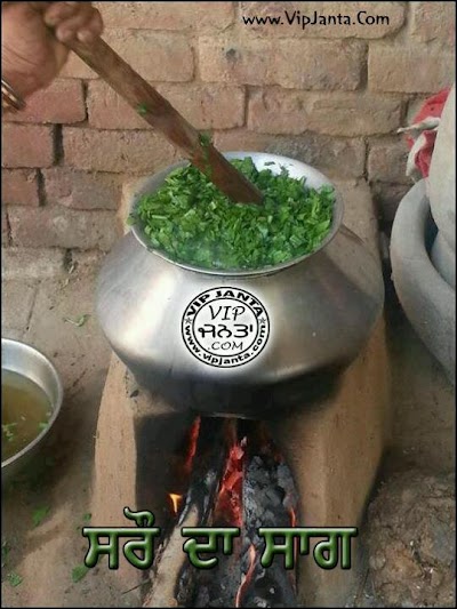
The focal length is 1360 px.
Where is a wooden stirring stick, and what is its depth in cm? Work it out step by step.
Location: (166, 120)
Edges: (72, 42), (259, 202)
Apparent span = sqrt((259 - 72)**2 + (202 - 42)**2) = 246 px
Physical span ~ 26.6 cm
Depth = focal length * physical span / apparent span = 1360 * 26.6 / 246 = 147.1 cm
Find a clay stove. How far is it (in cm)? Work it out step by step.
Location: (288, 441)
Edges: (94, 514), (379, 455)
Apparent span = sqrt((379 - 94)**2 + (514 - 455)**2) = 291 px
Physical span ~ 36.3 cm
Depth = focal length * physical span / apparent span = 1360 * 36.3 / 291 = 169.6 cm
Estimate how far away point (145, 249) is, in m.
1.561
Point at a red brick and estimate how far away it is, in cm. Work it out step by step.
Location: (282, 63)
Edges: (200, 58), (363, 65)
Apparent span = sqrt((363 - 200)**2 + (65 - 58)**2) = 163 px
Physical span ~ 24.6 cm
Depth = focal length * physical span / apparent span = 1360 * 24.6 / 163 = 205.3 cm
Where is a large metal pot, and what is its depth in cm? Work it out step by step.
Location: (241, 319)
Edges: (104, 330), (381, 305)
Apparent span = sqrt((381 - 104)**2 + (330 - 305)**2) = 278 px
Physical span ~ 31.1 cm
Depth = focal length * physical span / apparent span = 1360 * 31.1 / 278 = 152.1 cm
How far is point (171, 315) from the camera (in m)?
1.512
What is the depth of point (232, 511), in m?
1.669
